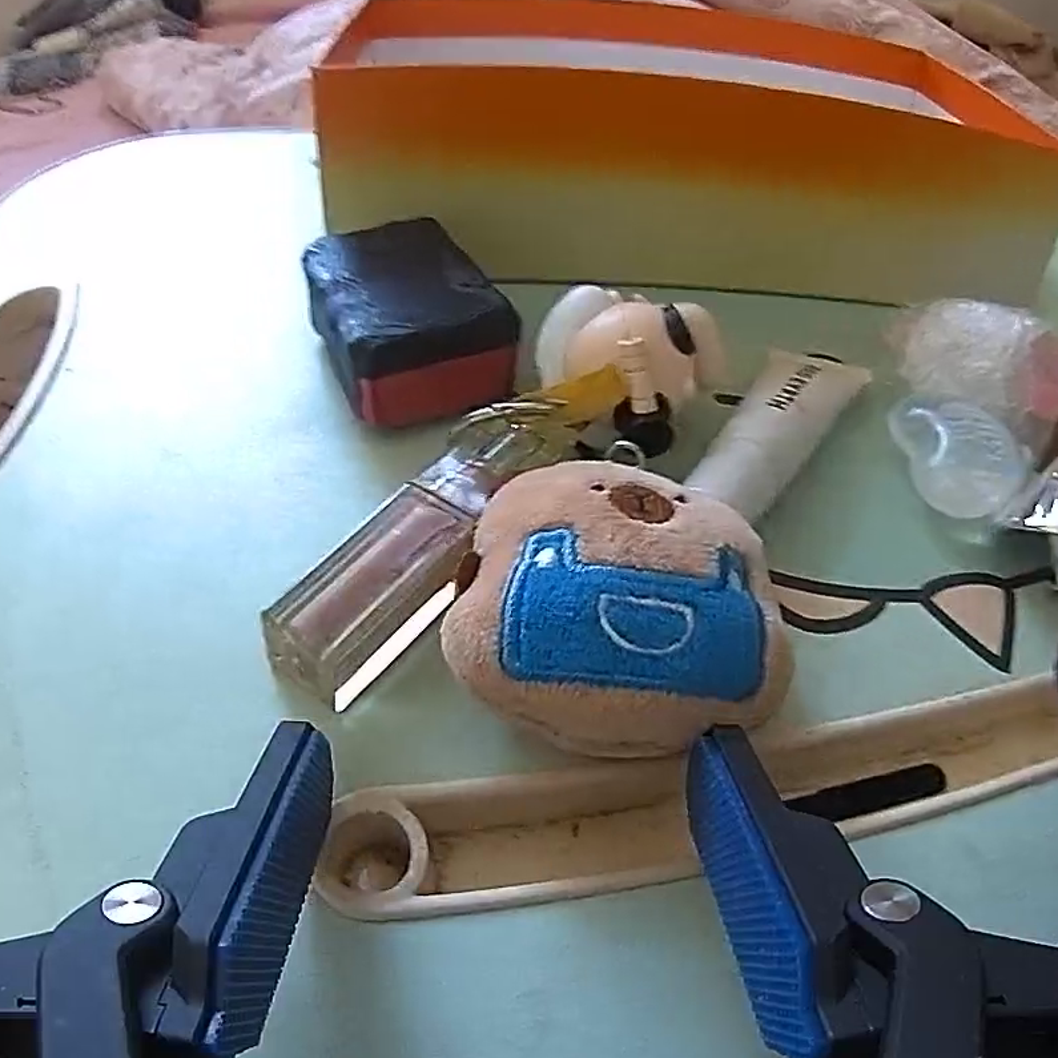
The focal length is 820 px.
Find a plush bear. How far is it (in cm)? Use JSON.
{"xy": [619, 627], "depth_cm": 11.7}
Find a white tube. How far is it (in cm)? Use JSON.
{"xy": [779, 427], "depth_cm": 16.9}
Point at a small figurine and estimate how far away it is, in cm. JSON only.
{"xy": [632, 348], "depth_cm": 16.2}
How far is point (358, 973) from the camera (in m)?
0.108
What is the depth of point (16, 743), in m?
0.129
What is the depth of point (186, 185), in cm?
29.1
